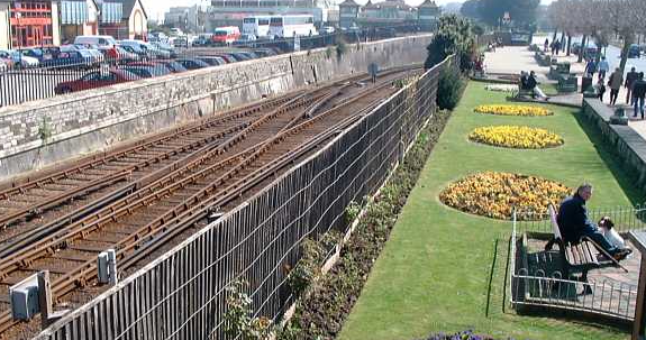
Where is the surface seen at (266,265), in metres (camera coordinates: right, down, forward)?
(-0.64, 1.08, 8.68)

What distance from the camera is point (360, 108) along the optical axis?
30491 millimetres

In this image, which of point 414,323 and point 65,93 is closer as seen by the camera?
point 414,323

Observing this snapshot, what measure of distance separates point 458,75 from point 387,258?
76.2 feet

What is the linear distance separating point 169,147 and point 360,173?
345 inches

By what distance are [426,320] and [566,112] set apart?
2416 cm

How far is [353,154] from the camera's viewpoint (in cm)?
1309

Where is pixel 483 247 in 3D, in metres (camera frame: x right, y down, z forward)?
(2.72, 1.31, 12.96)

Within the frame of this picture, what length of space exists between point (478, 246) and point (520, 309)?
9.39 feet

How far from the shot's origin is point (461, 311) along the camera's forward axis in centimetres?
1006

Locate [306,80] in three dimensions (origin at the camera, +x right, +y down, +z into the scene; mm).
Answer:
(-910, -4850, 41149)

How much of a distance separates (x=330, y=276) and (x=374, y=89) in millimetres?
27629

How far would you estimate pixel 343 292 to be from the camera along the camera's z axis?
1038 centimetres

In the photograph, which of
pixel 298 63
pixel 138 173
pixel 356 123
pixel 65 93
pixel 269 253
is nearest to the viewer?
pixel 269 253

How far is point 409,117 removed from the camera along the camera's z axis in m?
20.3

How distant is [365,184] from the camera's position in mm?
14507

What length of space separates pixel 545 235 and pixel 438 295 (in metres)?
3.76

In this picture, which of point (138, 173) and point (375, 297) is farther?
point (138, 173)

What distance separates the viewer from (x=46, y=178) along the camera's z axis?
16393 millimetres

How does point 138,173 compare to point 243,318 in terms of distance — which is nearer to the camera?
point 243,318

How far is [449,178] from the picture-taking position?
18.3m

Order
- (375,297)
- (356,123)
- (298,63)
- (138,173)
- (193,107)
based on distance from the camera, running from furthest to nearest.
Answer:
(298,63), (193,107), (138,173), (356,123), (375,297)

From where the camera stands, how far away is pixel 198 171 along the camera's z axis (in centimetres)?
1788
